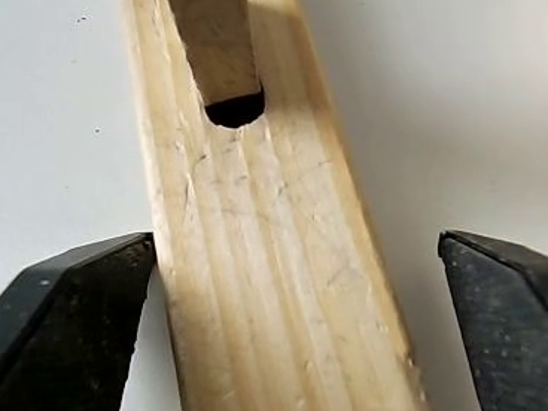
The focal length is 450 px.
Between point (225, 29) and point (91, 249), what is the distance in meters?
0.04

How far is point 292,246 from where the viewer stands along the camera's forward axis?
0.277 feet

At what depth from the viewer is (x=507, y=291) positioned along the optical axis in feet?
0.24

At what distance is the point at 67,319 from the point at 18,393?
0.01 m

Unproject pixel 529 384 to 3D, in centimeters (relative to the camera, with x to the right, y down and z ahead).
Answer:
(3.9, 2.8, 6.8)

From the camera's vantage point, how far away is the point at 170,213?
8.6 centimetres

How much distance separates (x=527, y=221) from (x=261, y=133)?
6.6cm

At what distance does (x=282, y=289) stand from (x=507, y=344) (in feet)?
0.13

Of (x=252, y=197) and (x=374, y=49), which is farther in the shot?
(x=374, y=49)

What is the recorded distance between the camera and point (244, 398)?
76 mm

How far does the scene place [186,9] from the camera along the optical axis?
63 mm

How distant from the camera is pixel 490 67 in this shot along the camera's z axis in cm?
11.8

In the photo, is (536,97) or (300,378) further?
(536,97)

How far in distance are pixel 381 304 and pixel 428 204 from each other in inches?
1.38

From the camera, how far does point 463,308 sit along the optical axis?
8.9cm

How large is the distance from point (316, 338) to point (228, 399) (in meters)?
0.02

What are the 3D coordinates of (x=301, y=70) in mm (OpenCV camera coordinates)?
(6, -28, 94)

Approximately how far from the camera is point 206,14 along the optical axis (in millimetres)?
65

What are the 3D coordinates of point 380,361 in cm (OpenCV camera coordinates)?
(1.8, 2.7, 7.6)

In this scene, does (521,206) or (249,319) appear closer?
(249,319)

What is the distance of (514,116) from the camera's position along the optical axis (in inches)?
4.47
